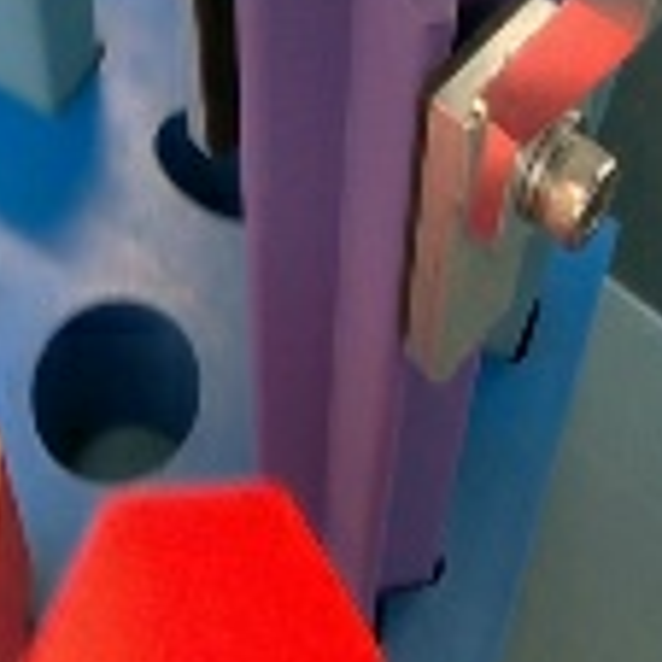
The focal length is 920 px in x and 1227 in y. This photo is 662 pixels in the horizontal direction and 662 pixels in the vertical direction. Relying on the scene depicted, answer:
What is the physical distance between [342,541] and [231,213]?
13.3 cm

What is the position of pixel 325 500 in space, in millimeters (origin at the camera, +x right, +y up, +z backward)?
(-1, -29, -205)

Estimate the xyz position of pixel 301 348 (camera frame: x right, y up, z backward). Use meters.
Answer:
(-0.006, -0.003, -0.175)

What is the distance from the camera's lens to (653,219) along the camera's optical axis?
0.32 metres

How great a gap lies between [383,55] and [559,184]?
0.03 metres

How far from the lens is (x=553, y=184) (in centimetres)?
11.4

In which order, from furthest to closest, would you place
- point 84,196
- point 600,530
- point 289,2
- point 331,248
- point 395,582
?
point 600,530 > point 84,196 > point 395,582 > point 331,248 > point 289,2

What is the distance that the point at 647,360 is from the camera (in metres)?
0.32

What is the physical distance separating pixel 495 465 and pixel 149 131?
126mm

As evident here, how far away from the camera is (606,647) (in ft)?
0.90

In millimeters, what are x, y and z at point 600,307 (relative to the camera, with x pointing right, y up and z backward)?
(96, 6, -330)

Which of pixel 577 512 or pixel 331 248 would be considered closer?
pixel 331 248

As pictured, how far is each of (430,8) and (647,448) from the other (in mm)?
215

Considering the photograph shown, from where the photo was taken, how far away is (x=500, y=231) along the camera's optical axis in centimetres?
12.2

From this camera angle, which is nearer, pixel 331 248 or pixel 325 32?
pixel 325 32

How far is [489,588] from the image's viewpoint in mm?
223

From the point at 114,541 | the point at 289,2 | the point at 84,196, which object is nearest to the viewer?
the point at 114,541

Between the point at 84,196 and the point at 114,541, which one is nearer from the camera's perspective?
the point at 114,541

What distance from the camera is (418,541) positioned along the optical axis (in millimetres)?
210

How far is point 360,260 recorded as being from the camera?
0.16 metres

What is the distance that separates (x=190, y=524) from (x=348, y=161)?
0.06 metres

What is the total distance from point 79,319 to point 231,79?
0.338 ft

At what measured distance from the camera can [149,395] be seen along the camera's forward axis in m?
0.27
